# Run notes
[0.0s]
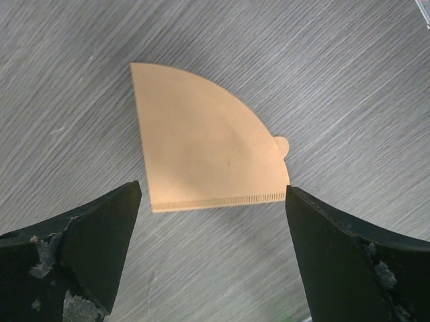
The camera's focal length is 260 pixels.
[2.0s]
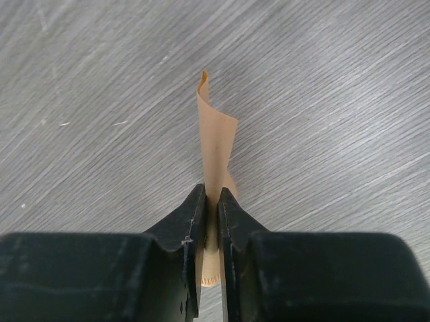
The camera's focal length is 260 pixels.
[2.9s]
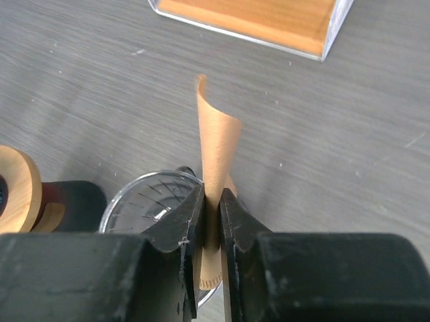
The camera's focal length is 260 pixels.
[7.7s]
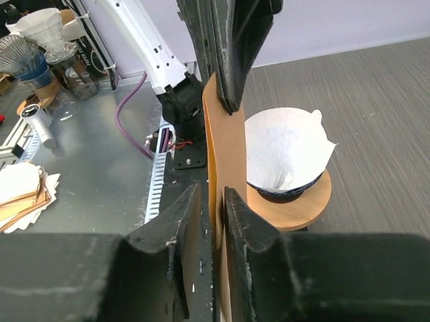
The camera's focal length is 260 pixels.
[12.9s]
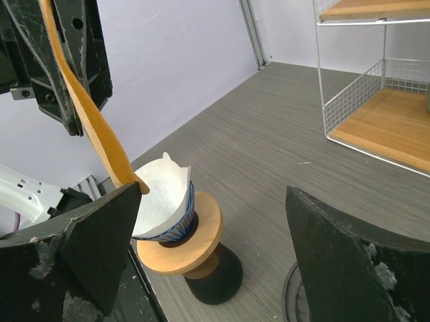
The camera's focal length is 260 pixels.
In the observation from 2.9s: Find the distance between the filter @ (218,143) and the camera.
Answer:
10.6 centimeters
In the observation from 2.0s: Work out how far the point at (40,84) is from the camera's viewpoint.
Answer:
20.2 centimeters
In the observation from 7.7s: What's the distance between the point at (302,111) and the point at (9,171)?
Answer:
66.4 centimeters
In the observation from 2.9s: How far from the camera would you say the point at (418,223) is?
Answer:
30.2 centimeters
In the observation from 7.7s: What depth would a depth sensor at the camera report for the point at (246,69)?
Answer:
16.7 centimeters
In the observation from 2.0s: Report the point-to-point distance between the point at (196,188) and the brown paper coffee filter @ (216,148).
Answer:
3.7 centimeters
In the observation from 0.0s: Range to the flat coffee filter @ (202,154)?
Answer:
20.4 centimeters
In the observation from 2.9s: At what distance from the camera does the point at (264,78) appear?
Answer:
38.7 centimeters
